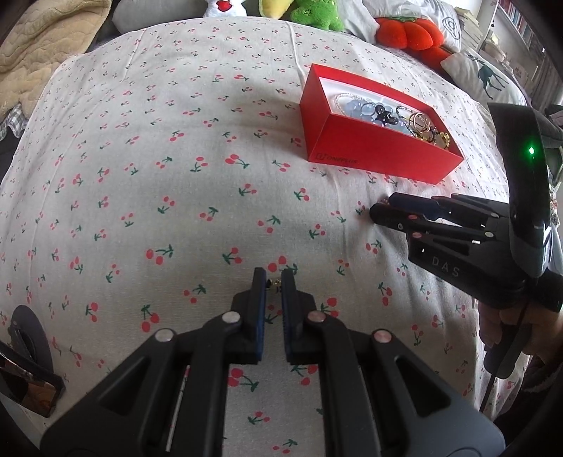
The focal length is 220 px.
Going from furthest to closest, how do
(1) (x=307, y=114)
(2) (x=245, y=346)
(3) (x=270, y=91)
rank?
(3) (x=270, y=91), (1) (x=307, y=114), (2) (x=245, y=346)

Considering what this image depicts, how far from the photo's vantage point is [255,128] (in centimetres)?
18.8

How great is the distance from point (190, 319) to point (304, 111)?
212mm

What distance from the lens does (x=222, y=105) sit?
202mm

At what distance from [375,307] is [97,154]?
275mm

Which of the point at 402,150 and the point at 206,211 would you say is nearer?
the point at 206,211

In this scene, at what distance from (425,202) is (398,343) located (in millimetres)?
144

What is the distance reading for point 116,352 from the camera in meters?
0.091

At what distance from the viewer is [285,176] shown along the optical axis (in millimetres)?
166

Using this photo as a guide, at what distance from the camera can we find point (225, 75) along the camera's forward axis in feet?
0.745

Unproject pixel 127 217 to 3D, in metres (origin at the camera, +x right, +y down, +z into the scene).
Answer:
(-0.105, -0.003, 0.131)

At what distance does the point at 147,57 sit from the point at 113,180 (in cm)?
28.4

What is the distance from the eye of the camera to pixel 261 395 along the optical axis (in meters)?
0.093

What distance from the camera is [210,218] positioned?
14.0 centimetres

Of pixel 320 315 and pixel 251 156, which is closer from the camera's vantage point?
pixel 320 315

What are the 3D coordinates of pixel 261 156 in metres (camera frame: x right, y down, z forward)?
(-0.008, -0.053, 0.172)

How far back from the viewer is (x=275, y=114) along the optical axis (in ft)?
0.668

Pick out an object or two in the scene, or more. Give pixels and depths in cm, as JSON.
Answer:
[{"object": "red box", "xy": [369, 154], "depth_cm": 17.6}]
